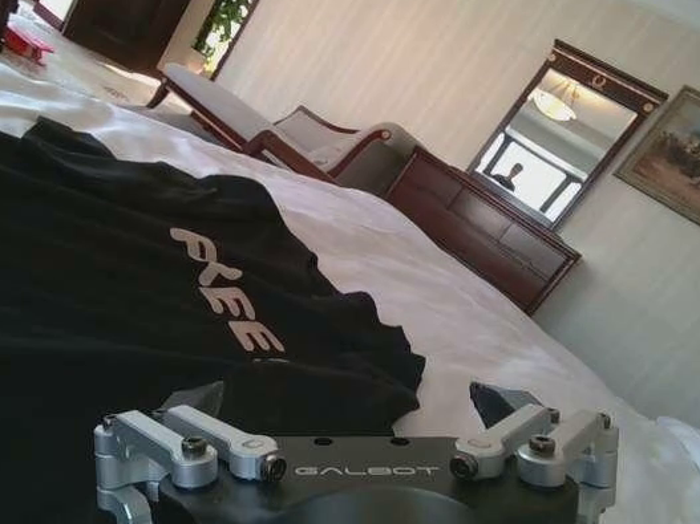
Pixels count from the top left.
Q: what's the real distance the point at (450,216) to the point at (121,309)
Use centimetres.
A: 288.0 centimetres
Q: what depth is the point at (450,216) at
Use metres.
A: 3.101 metres
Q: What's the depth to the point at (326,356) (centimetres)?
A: 47.5 centimetres
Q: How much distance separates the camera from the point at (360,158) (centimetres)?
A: 312.8 centimetres
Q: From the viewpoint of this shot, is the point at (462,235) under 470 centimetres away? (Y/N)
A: Y
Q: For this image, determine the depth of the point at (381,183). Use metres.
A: 3.436 metres
